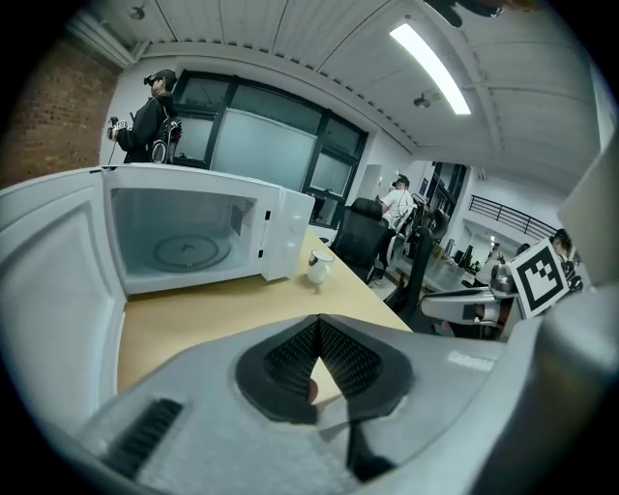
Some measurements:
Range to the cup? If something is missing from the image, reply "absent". approx. 0.44m
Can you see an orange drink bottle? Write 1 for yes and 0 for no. 0
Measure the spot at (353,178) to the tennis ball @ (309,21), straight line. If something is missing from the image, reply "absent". absent
